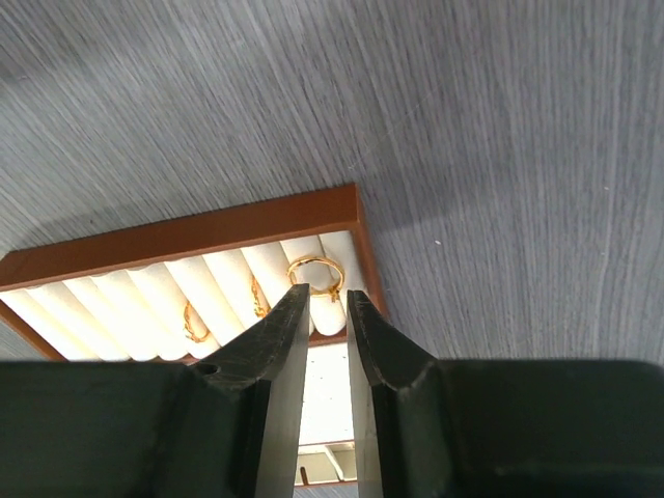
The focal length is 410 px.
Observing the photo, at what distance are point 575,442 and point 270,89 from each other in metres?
0.124

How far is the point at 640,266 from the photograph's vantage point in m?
0.174

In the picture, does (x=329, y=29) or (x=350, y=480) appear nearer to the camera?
(x=329, y=29)

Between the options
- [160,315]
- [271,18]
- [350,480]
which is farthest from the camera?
[350,480]

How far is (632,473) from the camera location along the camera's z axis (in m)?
0.029

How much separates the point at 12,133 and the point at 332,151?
11.1cm

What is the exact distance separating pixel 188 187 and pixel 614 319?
8.06 inches

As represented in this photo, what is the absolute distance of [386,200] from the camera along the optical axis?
0.155 metres

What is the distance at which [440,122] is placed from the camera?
0.444ft

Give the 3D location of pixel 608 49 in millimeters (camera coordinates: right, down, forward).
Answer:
(82, -59, 120)

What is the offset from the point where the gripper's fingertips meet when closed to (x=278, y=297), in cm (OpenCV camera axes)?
(-1.9, 0.1, 0.9)

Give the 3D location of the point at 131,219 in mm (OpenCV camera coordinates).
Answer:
(-81, -12, 162)

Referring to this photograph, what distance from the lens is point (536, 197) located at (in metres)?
0.153

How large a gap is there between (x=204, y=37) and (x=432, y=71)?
2.73 inches

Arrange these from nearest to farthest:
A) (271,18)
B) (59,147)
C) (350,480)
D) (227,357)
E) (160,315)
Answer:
(227,357) < (271,18) < (59,147) < (160,315) < (350,480)

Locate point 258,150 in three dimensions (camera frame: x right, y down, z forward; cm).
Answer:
(-2.6, -3.4, 14.3)

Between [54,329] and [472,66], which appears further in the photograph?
[54,329]

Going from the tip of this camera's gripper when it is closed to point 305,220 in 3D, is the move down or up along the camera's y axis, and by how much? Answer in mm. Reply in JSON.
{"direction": "up", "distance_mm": 28}

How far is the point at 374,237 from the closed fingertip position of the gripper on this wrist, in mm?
34

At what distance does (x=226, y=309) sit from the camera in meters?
0.164

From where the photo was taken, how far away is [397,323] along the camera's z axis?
0.657 ft

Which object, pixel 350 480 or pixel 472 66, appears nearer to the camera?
pixel 472 66

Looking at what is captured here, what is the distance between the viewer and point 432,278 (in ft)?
0.591

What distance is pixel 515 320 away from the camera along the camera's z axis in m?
0.197

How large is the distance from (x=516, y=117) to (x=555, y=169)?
0.027 meters

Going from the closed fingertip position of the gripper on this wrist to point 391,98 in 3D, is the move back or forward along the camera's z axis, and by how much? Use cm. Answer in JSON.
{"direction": "back", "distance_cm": 1.9}

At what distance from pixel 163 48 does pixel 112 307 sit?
0.103m
